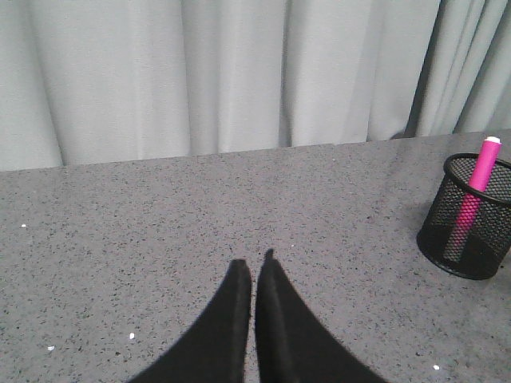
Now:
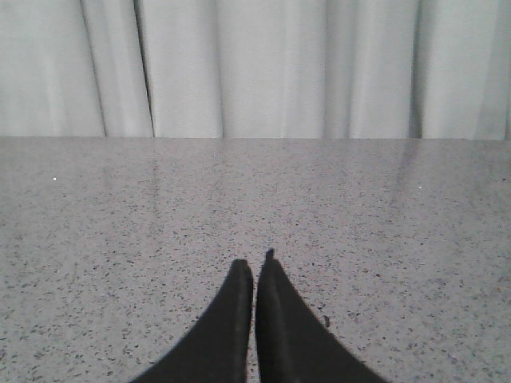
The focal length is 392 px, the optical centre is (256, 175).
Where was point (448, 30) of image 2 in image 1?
[317, 36]
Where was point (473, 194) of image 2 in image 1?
[344, 250]
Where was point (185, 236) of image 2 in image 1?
out of view
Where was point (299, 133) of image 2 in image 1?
[159, 154]
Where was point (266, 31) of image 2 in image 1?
[101, 34]
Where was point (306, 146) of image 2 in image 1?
[170, 176]
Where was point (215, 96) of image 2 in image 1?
[40, 118]
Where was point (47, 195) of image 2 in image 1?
out of view
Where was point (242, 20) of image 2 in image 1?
[64, 17]
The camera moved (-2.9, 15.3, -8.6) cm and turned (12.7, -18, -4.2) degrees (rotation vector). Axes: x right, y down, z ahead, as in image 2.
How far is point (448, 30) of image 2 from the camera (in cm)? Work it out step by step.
In image 1: (317, 36)
Lens distortion: small
Corrected for the turn = (317, 36) rotated by (-12.7, 18, 4.2) degrees = (455, 129)
Shift in y = 129 - 30 = 99 px
Pixels from centre = 129 - 175 = -46 px
Depth = (focal length × move down - pixels from centre × move ahead) / shift = (392 × 15.3 - (-46) × (-8.6)) / 99 = (5997.6 - 395.6) / 99 = 5602 / 99 = 56.6 cm
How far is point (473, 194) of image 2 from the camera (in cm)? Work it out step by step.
In image 1: (344, 250)
Lens distortion: small
Corrected for the turn = (344, 250) rotated by (-12.7, 18, 4.2) degrees = (491, 377)
Shift in y = 377 - 194 = 183 px
Pixels from centre = 377 - 175 = 202 px
Depth = (focal length × move down - pixels from centre × move ahead) / shift = (392 × 15.3 - 202 × (-8.6)) / 183 = (5997.6 - (-1737.2)) / 183 = 7734.8 / 183 = 42.3 cm
